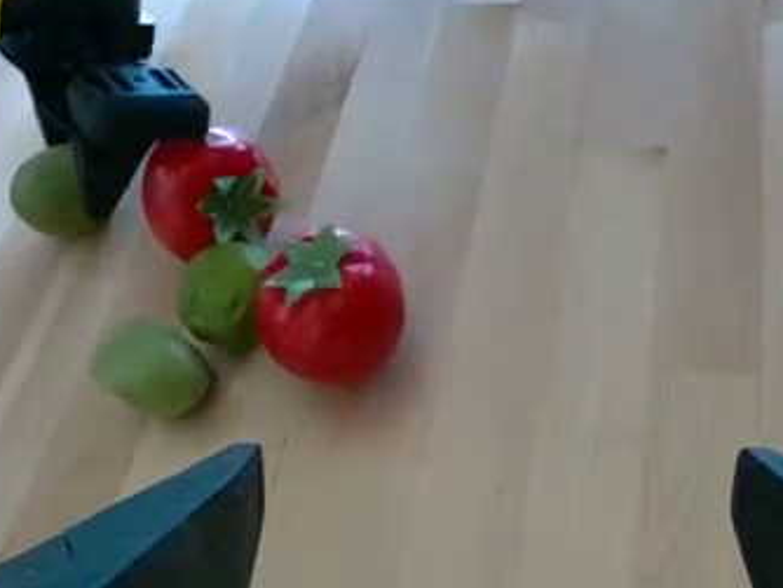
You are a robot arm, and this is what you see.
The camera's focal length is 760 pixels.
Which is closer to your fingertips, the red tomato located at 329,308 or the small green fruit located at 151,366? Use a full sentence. Between the red tomato located at 329,308 and the small green fruit located at 151,366, the end effector is closest to the red tomato.
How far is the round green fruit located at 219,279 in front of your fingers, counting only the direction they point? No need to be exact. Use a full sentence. Moving straight along its axis, the tool tip reaches the level of the round green fruit located at 219,279 after 250 mm.
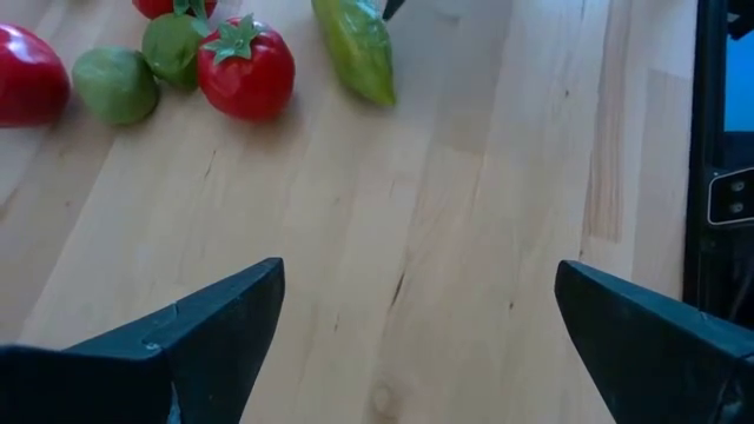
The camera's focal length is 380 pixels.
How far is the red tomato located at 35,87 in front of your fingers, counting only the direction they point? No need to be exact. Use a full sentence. Moving straight along its axis, the tool tip reaches the level of the red tomato located at 35,87 after 166 mm.
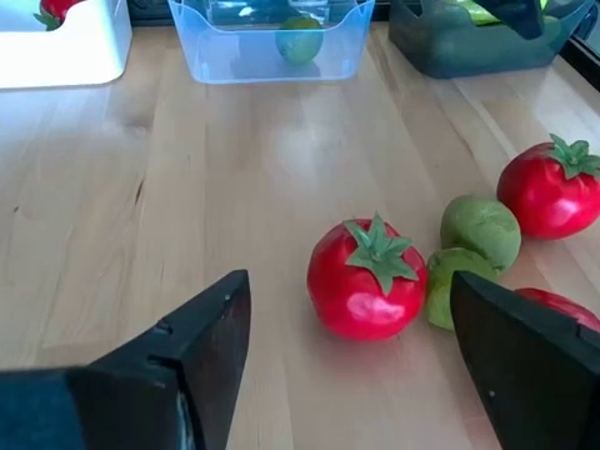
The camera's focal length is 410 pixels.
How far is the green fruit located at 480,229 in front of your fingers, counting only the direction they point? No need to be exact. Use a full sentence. Moving straight along its axis, the tool tip reaches the level of the green fruit located at 480,229 after 152 mm.
